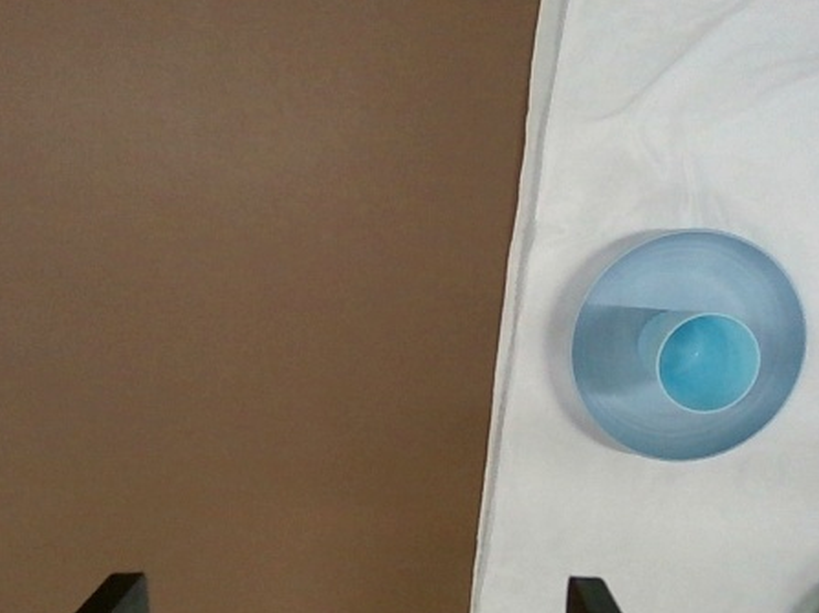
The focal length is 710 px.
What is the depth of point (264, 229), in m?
0.601
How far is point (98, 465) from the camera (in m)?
0.638
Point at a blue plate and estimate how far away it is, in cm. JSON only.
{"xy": [695, 269], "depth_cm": 59.7}
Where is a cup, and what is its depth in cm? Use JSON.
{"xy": [702, 355], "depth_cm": 56.7}
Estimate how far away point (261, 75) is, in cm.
57.7
